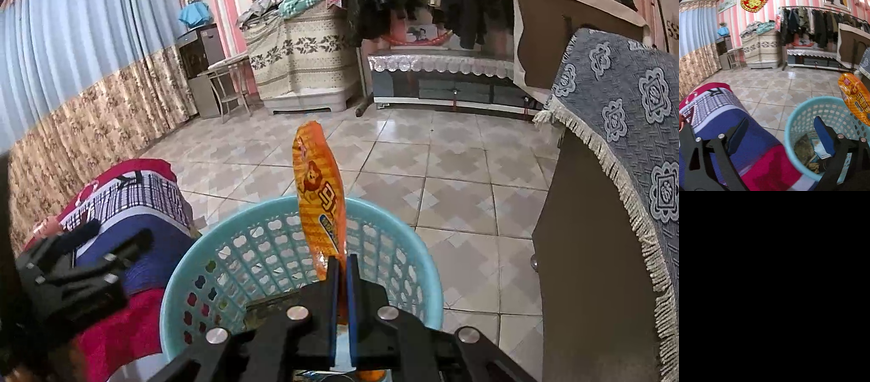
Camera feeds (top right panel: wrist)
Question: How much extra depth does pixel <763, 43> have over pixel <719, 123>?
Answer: 1.34 meters

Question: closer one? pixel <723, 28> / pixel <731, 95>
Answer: pixel <731, 95>

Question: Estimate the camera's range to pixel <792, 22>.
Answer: 1.15 meters

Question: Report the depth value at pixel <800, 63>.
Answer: 1.69 meters

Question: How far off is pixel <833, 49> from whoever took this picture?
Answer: 1.50 meters

